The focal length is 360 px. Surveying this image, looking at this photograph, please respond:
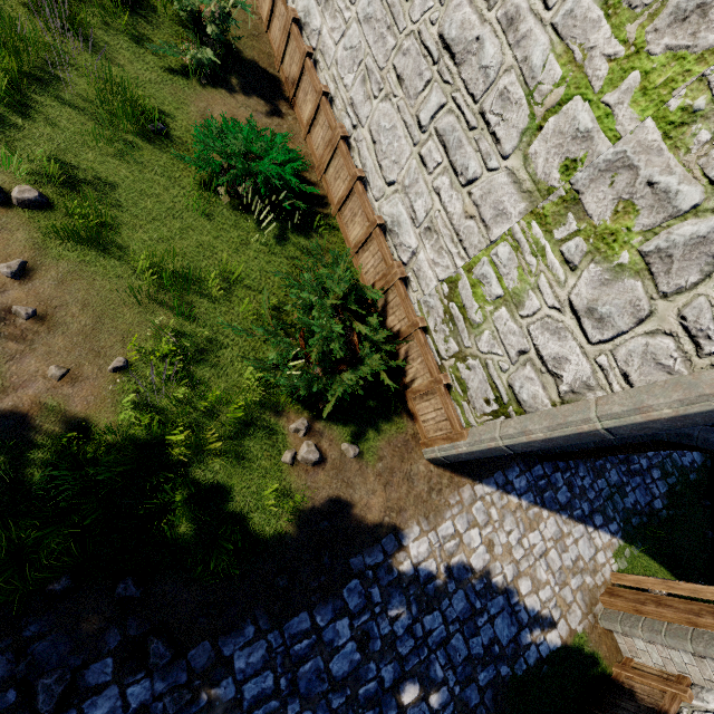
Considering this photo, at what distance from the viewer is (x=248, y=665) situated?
4.26m

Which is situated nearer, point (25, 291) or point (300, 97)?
point (25, 291)

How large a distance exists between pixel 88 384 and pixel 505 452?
5612 mm

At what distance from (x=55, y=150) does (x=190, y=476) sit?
524 cm

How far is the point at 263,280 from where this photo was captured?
20.2ft

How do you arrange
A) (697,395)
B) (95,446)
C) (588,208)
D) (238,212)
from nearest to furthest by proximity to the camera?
(697,395), (588,208), (95,446), (238,212)

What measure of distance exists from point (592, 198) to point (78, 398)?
630 centimetres

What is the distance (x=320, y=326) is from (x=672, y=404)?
3915 millimetres

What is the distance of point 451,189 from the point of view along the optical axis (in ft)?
16.9

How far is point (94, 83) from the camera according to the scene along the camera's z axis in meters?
5.75

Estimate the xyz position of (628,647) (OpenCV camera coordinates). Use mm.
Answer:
(5160, 5520, 6781)

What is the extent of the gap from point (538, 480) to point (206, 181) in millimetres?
8514

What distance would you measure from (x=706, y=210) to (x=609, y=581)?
770cm

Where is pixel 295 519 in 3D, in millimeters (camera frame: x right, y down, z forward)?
(-877, 2300, 5059)

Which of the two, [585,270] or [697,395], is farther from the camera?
[585,270]

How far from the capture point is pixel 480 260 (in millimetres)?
4930

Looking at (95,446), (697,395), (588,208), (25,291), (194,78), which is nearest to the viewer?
(697,395)

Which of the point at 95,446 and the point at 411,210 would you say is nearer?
the point at 95,446

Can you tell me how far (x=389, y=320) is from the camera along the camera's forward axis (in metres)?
6.60

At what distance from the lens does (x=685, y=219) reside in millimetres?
3131

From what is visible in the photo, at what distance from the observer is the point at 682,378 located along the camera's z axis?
10.8 feet

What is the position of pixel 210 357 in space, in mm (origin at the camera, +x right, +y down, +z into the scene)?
(-2178, 8, 5301)

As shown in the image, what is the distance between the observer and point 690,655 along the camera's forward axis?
5961mm
